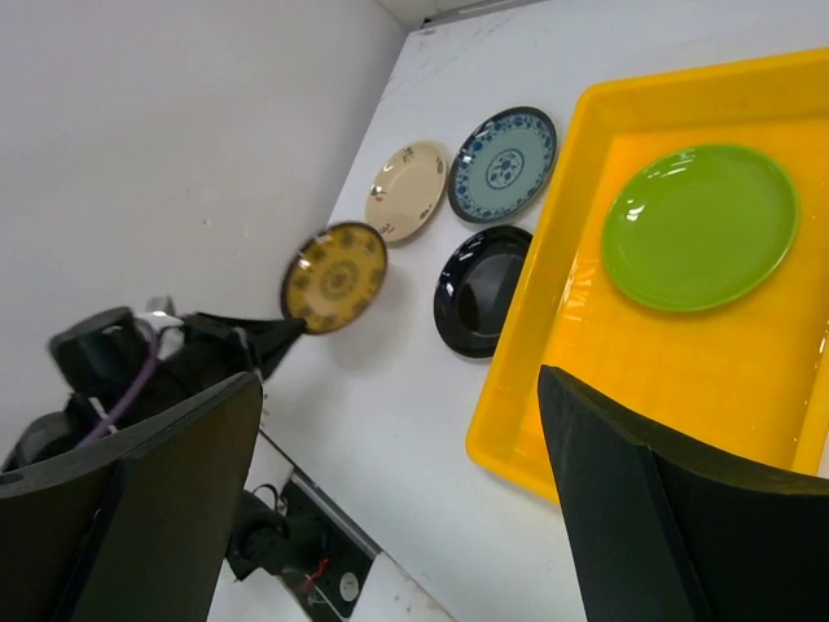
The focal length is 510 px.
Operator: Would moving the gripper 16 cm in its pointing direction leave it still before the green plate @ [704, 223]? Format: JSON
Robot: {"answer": true}
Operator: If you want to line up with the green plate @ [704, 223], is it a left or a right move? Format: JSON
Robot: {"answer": "right"}
